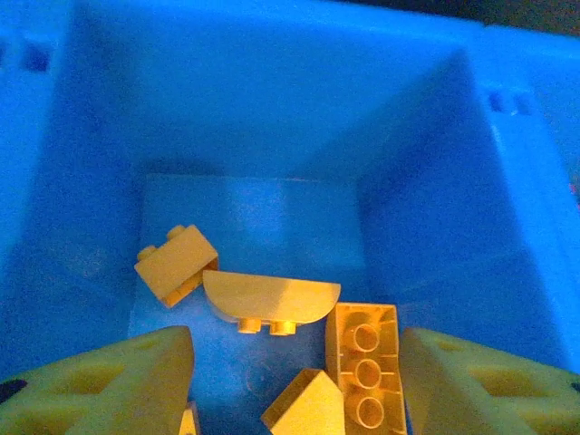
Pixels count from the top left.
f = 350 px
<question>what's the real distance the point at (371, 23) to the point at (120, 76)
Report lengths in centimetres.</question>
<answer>Approximately 9.2 cm</answer>
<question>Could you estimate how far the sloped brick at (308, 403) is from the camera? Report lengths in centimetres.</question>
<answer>Approximately 14.4 cm</answer>
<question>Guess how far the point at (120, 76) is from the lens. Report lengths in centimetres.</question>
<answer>Approximately 13.0 cm</answer>
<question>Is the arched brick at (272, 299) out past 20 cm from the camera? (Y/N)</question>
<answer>N</answer>
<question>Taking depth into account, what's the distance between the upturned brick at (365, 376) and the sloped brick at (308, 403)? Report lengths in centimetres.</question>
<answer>Approximately 3.4 cm</answer>
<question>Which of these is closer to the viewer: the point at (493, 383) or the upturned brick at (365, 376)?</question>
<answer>The point at (493, 383)</answer>
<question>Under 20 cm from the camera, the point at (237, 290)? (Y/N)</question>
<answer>Y</answer>
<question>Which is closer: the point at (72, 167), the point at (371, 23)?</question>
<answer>The point at (72, 167)</answer>
